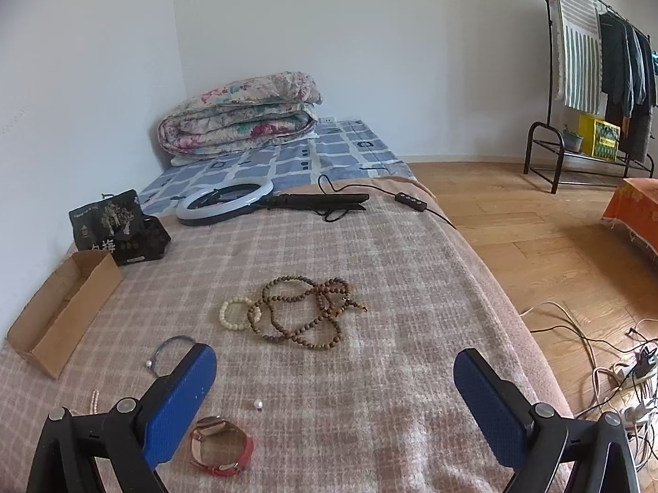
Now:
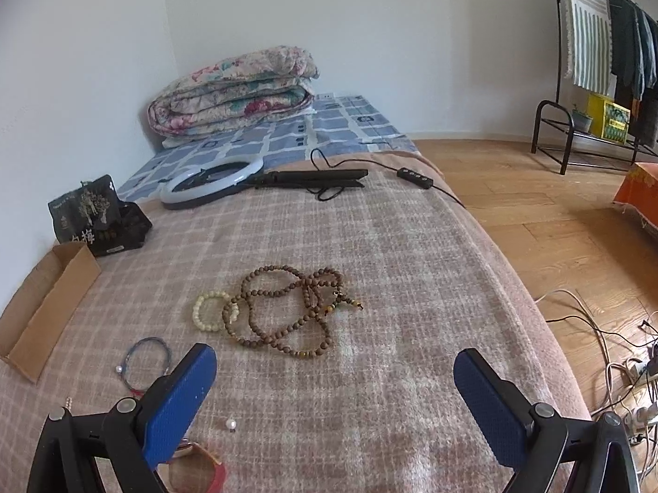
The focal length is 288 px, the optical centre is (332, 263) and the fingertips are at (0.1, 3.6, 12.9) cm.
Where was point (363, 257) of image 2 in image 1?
[366, 269]
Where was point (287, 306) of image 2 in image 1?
[303, 309]
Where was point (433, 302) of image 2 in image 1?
[425, 305]
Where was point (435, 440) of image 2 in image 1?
[429, 410]
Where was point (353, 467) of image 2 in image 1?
[363, 433]
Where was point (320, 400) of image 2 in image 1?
[334, 382]
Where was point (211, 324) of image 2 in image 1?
[237, 324]
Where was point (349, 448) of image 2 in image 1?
[359, 419]
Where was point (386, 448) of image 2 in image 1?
[389, 417]
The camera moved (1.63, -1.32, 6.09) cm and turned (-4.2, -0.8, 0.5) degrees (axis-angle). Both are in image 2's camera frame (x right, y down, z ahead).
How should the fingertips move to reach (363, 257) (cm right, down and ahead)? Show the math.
In image 1: (366, 269)
Lens distortion: small
With the camera's turn undone = (366, 269) rotated by (4.2, 0.8, -0.5) degrees = (370, 248)
Disparity in y = 248 - 257 = -9 px, too small to triangulate
Depth: about 34.0 cm
Right of the camera = (x - centre x) * depth / focal length = (363 - 332) * 34.0 / 288 = 3.7 cm
Down from the camera = (y - centre y) * depth / focal length = (257 - 263) * 34.0 / 288 = -0.7 cm
From the fingertips = (right, down, depth) - fingertips = (3.7, -0.7, 34.0) - (0.1, 3.6, 12.9) = (3.6, -4.3, 21.1) cm
Would closing now pinch that exact spot? no
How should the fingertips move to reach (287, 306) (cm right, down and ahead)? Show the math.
In image 1: (303, 309)
Lens distortion: small
With the camera's turn undone = (303, 309) rotated by (4.2, 0.8, -0.5) degrees = (308, 288)
Disparity in x = 308 - 287 = 21 px
Pixels from centre = 308 - 332 = -24 px
Depth = (focal length * move right - pixels from centre * move ahead) / disparity = (288 * 1.63 - (-24) * 6.09) / 21 = (469.44 - (-146.16)) / 21 = 615.6 / 21 = 29.3 cm
Right of the camera = (x - centre x) * depth / focal length = (287 - 332) * 29.3 / 288 = -4.6 cm
Down from the camera = (y - centre y) * depth / focal length = (306 - 263) * 29.3 / 288 = 4.4 cm
From the fingertips = (right, down, depth) - fingertips = (-4.6, 4.4, 29.3) - (0.1, 3.6, 12.9) = (-4.7, 0.8, 16.4) cm
Would closing now pinch that exact spot? no
